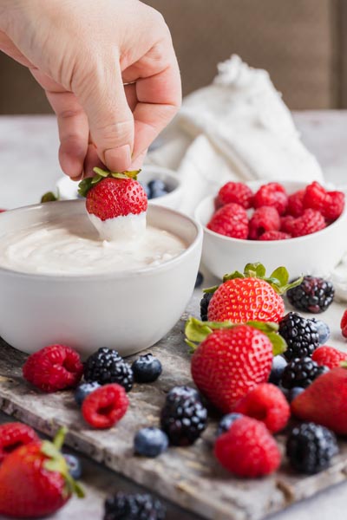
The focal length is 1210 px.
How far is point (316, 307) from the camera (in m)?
0.742
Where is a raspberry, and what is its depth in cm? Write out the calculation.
Pixel: (248, 449)
Endpoints: (218, 437), (279, 463)
Size in pixels = √((279 − 218)² + (463 − 437)²) = 66 px
Actual size ≈ 3.1 cm
Depth = focal length × actual size / size in pixels = 1210 × 3.1 / 66 = 56.8 cm
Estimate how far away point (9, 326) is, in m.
0.668
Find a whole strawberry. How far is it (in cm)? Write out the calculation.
Pixel: (230, 360)
Endpoints: (194, 380), (275, 333)
Size in pixels = √((275 − 194)² + (380 − 333)²) = 94 px
Actual size ≈ 4.8 cm
Depth = focal length × actual size / size in pixels = 1210 × 4.8 / 94 = 61.8 cm
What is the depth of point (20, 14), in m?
0.634
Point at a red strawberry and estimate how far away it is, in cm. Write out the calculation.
Pixel: (250, 295)
Endpoints: (208, 308), (298, 281)
Size in pixels = √((298 − 208)² + (308 − 281)²) = 94 px
Actual size ≈ 5.3 cm
Depth = focal length × actual size / size in pixels = 1210 × 5.3 / 94 = 68.2 cm
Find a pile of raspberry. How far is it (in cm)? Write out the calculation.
Pixel: (273, 211)
Endpoints: (212, 216), (343, 207)
Size in pixels = √((343 − 212)² + (216 − 207)²) = 131 px
Actual size ≈ 8.6 cm
Depth = focal length × actual size / size in pixels = 1210 × 8.6 / 131 = 79.4 cm
